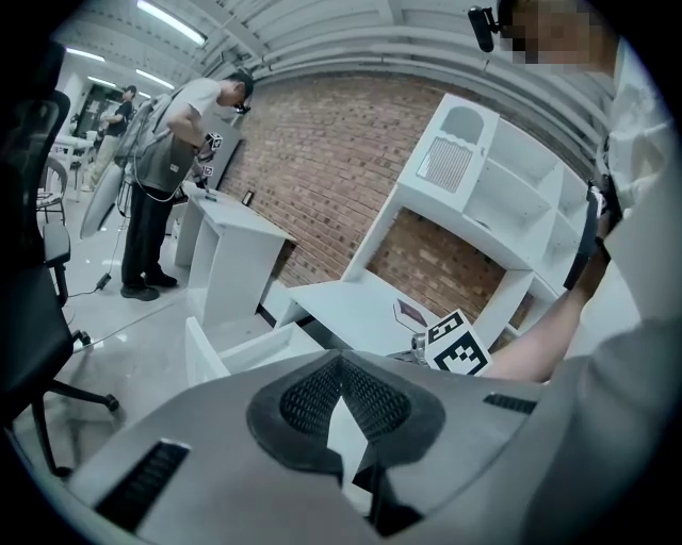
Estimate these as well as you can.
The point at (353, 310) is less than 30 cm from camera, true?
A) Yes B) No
B) No

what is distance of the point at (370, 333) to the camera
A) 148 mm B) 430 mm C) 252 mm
B) 430 mm

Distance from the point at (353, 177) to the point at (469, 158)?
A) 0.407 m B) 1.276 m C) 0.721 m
C) 0.721 m

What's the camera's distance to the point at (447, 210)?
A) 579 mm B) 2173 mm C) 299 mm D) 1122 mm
A) 579 mm

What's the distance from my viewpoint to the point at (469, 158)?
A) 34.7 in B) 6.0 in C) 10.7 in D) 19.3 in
D) 19.3 in

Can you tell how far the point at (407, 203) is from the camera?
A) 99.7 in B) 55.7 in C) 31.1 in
C) 31.1 in

